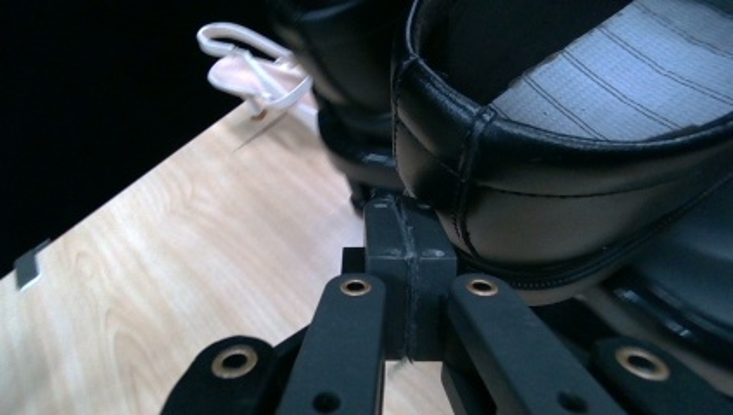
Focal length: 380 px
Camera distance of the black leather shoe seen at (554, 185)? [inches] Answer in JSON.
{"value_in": 2.8}
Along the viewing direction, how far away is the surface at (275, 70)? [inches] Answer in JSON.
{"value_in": 15.7}
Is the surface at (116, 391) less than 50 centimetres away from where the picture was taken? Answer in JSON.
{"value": true}
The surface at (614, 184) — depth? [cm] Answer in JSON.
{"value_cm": 7.0}
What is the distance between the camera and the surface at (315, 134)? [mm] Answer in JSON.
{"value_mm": 402}
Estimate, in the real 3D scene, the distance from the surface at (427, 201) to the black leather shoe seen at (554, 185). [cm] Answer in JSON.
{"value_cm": 3.9}
